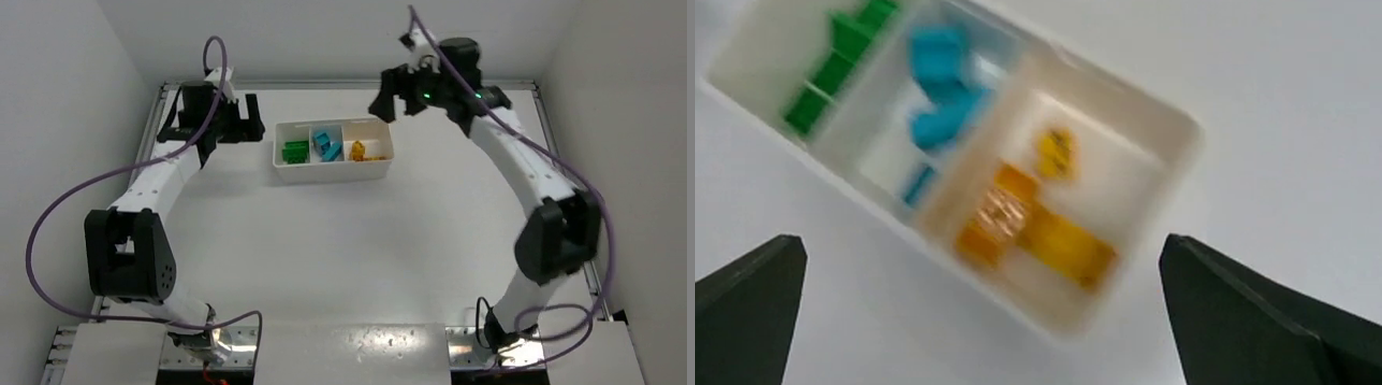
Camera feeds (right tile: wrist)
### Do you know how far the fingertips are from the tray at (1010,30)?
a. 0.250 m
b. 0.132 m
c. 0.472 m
a. 0.250 m

